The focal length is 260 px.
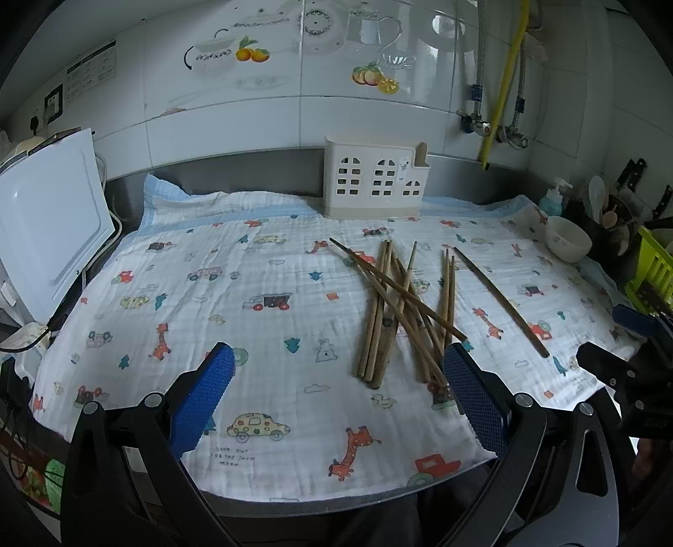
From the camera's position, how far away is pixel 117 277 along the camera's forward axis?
0.302 metres

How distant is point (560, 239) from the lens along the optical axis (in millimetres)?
382

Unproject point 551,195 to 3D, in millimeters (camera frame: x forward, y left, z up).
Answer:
(459, -526, 188)

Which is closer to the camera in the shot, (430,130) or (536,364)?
(536,364)

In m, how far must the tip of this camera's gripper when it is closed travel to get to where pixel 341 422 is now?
0.105

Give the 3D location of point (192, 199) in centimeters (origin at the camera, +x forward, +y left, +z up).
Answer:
(44.1, 29.0, 14.3)

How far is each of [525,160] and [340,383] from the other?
30.60 inches

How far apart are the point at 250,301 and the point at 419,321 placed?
19.5cm

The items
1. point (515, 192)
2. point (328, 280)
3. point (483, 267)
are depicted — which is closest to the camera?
point (328, 280)

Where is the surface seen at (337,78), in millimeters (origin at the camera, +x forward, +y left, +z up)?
(401, 1, 374)

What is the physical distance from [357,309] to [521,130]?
2.221 feet

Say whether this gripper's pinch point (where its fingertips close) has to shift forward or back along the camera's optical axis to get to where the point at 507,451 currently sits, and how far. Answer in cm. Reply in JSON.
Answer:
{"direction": "back", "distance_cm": 8.7}

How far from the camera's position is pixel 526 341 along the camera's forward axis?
25.1 cm

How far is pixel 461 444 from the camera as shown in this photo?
0.541ft

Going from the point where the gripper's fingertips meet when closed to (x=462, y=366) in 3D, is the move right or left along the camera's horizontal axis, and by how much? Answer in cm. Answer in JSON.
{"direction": "right", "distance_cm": 4.9}

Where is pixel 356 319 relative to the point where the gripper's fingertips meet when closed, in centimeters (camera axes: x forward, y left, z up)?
(14.9, -2.0, -1.7)

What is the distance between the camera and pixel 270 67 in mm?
362

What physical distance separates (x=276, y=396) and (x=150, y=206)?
47.7 cm

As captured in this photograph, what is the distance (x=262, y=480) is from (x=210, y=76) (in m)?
0.595

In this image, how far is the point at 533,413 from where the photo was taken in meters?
0.053

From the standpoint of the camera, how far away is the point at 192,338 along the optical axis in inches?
9.44

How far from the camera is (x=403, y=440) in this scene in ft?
0.567

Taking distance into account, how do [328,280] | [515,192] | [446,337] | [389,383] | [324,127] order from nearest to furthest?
[389,383]
[446,337]
[328,280]
[324,127]
[515,192]

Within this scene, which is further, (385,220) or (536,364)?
(385,220)

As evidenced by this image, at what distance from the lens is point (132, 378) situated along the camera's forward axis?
0.610 ft

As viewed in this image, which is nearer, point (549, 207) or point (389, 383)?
point (389, 383)

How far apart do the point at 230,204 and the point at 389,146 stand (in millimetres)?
310
